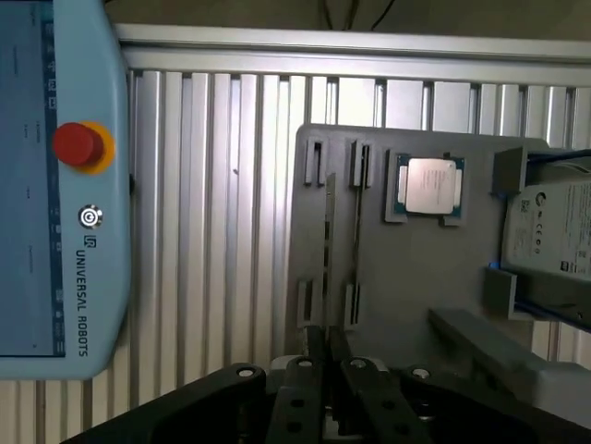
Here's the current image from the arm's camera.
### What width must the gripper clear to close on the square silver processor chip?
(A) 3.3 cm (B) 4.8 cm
B

